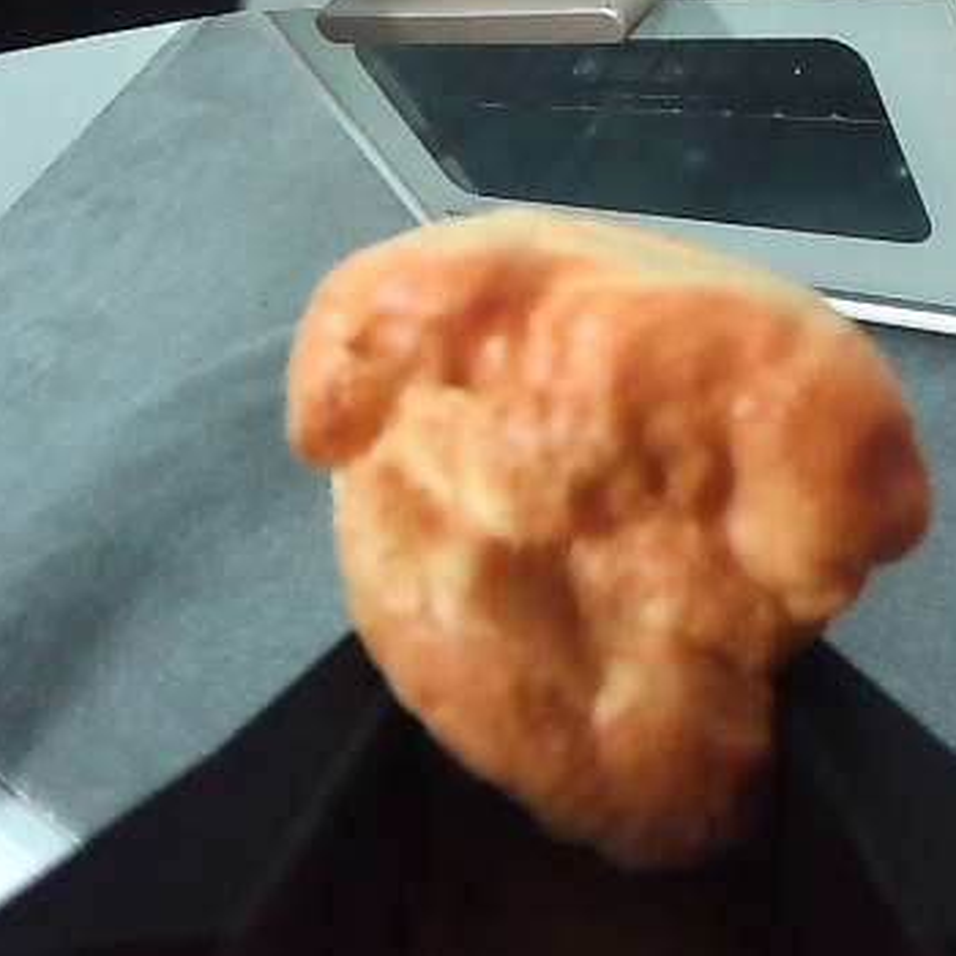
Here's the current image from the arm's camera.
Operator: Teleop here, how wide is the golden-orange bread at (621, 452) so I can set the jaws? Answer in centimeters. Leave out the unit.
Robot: 4.3
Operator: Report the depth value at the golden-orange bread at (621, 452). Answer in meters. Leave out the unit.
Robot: 0.083
